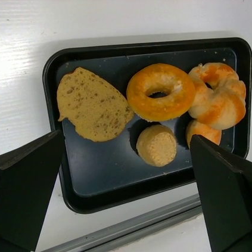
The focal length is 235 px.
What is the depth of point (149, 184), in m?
0.395
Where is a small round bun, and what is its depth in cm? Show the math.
Location: (157, 145)
Edge pixels: (149, 127), (164, 165)
Size in the image = √((164 - 149)² + (165 - 127)²) = 41 px
Real size ≈ 6.4 cm
Depth = focal length × real size / size in the image = 235 × 6.4 / 41 = 36.7 cm
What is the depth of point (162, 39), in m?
0.360
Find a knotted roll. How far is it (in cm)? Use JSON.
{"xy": [218, 93], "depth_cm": 35.5}
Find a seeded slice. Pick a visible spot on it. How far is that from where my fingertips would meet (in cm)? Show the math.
Where the fingertips would meet: pixel (125, 137), depth ≈ 14.9 cm
Seeded slice: pixel (94, 105), depth ≈ 31.6 cm
Forward = object depth - fingertip depth = 31.6 - 14.9 = 16.7 cm
Right of the fingertips ≈ -4.9 cm
Down from the fingertips ≈ -2.5 cm
Straight-line distance = √(forward² + right² + down²) = √(16.7² + (-4.9)² + (-2.5)²) = 17.6 cm
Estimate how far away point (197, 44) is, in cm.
36.6
